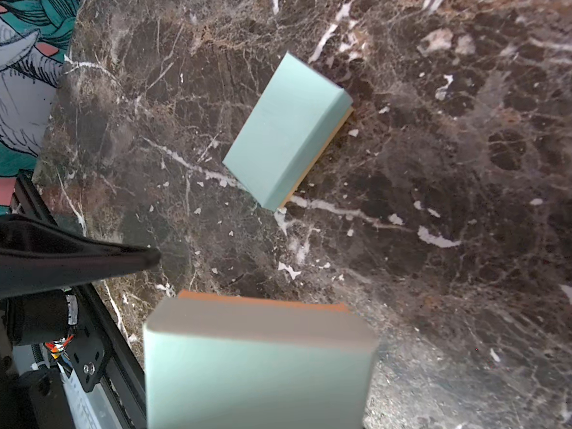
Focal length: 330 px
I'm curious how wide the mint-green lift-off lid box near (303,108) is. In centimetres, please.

5.5 cm

